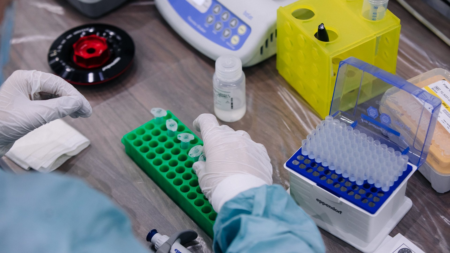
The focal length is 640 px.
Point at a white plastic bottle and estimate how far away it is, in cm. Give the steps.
Location: (229, 89)
Edges: (227, 55), (230, 121)
Apparent span = √((230 - 227)² + (121 - 55)²) = 66 px
Actual span ≈ 8.0 cm
Depth = focal length · actual span / apparent span = 640 · 8.0 / 66 = 77.6 cm
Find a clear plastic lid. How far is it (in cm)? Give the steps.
Location: (385, 108)
Edges: (337, 75), (430, 139)
Apparent span = √((430 - 337)² + (139 - 75)²) = 113 px
Actual span ≈ 12.5 cm
Depth = focal length · actual span / apparent span = 640 · 12.5 / 113 = 70.8 cm
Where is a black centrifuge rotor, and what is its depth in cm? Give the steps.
Location: (91, 53)
Edges: (48, 61), (133, 47)
Apparent span = √((133 - 48)² + (61 - 47)²) = 86 px
Actual span ≈ 11.5 cm
Depth = focal length · actual span / apparent span = 640 · 11.5 / 86 = 85.6 cm
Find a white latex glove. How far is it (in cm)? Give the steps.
Location: (229, 161)
Edges: (206, 114), (243, 190)
Apparent span = √((243 - 206)² + (190 - 114)²) = 85 px
Actual span ≈ 9.0 cm
Depth = focal length · actual span / apparent span = 640 · 9.0 / 85 = 67.8 cm
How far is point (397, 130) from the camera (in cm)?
70.5
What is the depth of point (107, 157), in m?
0.778
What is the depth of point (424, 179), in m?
0.733
